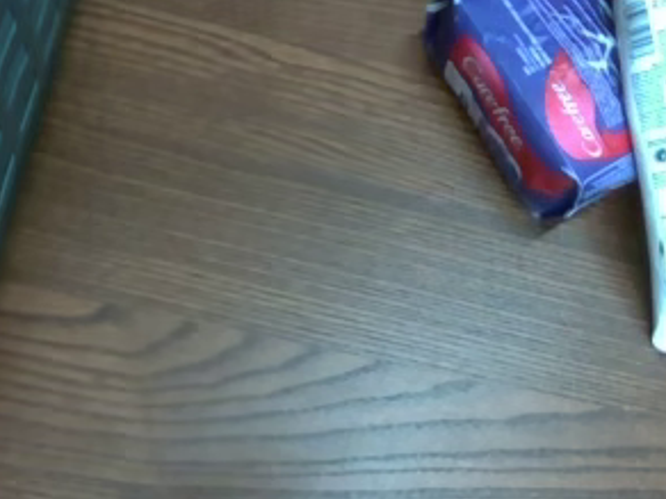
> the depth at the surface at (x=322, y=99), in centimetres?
Its depth is about 40.8 cm.
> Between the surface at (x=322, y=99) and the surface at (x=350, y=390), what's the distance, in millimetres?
approx 157 mm
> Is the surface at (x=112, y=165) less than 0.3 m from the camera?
no
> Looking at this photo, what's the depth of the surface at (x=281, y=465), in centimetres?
34.8 cm.
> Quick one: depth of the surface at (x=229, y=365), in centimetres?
Depth: 36.1 cm.
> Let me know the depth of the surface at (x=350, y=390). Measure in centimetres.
36.0 cm, roughly.
